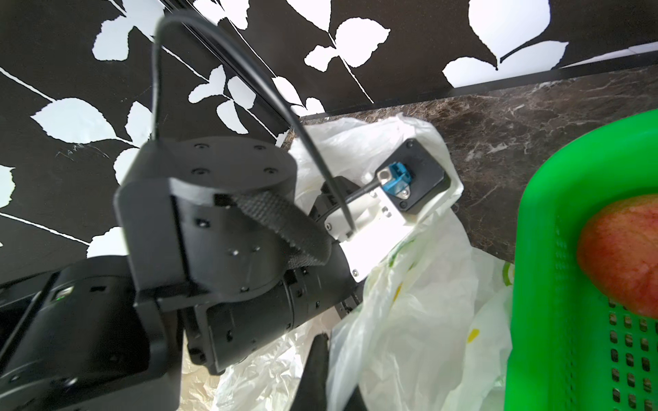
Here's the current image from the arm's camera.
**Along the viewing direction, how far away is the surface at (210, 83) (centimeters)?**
56.8

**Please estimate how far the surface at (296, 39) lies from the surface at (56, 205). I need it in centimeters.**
54.7

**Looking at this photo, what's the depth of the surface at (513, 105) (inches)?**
11.2

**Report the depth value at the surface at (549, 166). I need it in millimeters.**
155

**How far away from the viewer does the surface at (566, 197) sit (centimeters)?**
15.3

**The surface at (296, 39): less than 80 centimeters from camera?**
yes

